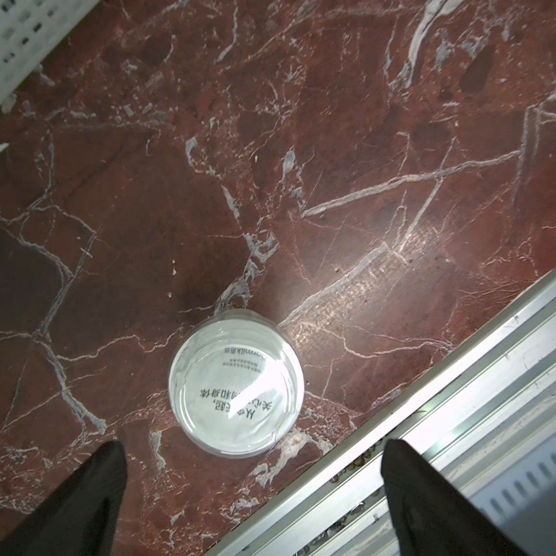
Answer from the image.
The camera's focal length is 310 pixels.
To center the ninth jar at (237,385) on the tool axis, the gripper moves 1 centimeter to the left and 4 centimeters down.
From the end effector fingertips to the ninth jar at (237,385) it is 7 centimeters.
